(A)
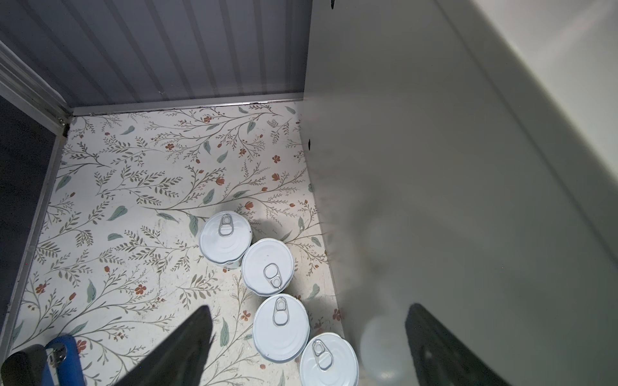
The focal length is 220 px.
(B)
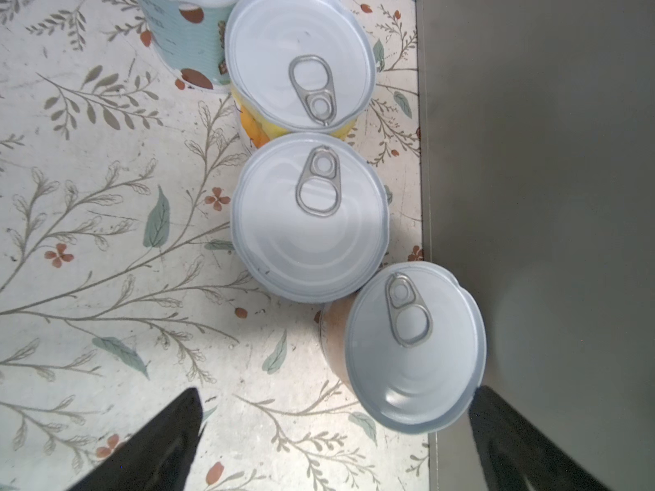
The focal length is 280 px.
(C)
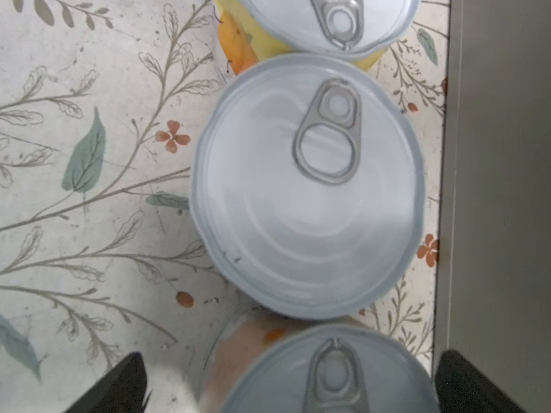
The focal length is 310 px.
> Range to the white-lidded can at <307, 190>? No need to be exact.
Somewhere near 92 mm.
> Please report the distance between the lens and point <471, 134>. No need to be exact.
Somewhere near 156 mm.
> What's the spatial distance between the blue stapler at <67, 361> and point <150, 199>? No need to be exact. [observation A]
227 mm or so.
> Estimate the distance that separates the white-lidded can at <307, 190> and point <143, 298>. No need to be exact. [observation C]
Looks like 89 mm.
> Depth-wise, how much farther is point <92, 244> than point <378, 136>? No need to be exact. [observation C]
36 mm more distance.
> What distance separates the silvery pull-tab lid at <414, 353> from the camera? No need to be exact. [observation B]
About 131 mm.
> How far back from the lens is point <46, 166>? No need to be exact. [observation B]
About 161 mm.
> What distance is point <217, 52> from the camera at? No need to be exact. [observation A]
It's 436 mm away.
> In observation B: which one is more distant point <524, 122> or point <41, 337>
The more distant is point <41, 337>.
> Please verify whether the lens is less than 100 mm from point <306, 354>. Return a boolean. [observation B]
false
